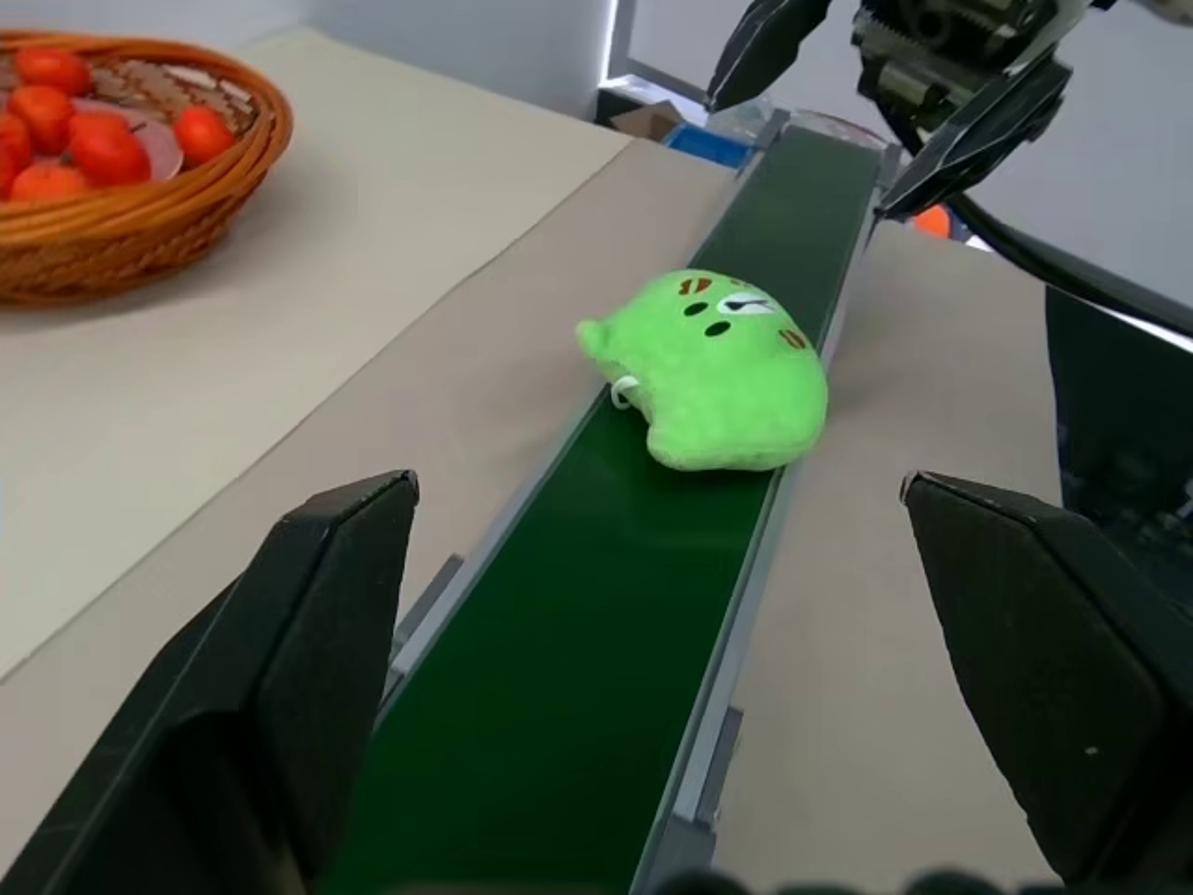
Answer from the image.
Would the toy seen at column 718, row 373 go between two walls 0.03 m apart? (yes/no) no
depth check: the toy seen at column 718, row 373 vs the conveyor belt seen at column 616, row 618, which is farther The toy is further away.
